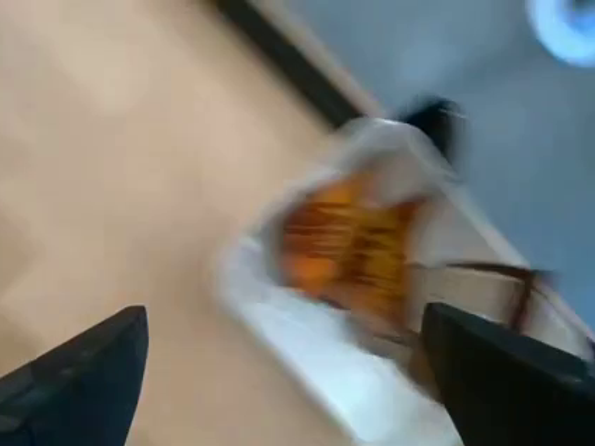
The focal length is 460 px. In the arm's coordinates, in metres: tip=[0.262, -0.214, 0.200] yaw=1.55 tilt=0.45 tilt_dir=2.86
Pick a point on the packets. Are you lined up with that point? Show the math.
Packets: pixel (352, 260)
Going straight down, the gripper lands at: (216, 304)
Error right in the picture: about 0.059 m
Error up in the picture: about 0.024 m
Picture right, in the arm's axes = (cos(yaw), sin(yaw)) = (cos(1.55), sin(1.55)) = (0.021, 1.000)
Picture up, in the arm's axes = (-sin(yaw), cos(yaw)) = (-1.000, 0.021)
Move = error right * picture right + error up * picture up = 0.059 * (0.021, 1.000) + 0.024 * (-1.000, 0.021) = (-0.023, 0.060) m
Target = tip + move = (0.262, -0.214) + (-0.023, 0.060) = (0.239, -0.154) m
Length of the move = sqrt((-0.023)^2 + 0.060^2) = 0.064 m
Lined up (within 0.02 m)? 0.064 >= 0.02, so no
